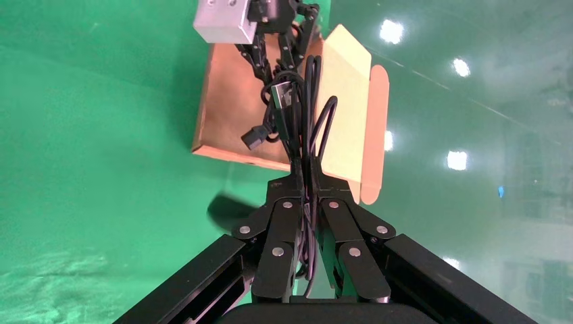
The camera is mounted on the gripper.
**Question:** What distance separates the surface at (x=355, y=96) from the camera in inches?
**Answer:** 23.8

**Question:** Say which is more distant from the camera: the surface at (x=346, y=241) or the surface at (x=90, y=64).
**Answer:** surface at (x=90, y=64)

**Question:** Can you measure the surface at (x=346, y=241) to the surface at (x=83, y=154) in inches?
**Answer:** 15.4

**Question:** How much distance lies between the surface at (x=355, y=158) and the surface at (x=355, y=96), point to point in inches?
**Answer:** 5.0

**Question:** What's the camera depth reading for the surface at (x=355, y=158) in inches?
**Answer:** 23.6

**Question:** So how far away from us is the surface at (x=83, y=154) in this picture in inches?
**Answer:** 14.5

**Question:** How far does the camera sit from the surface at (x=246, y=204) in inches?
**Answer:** 18.8

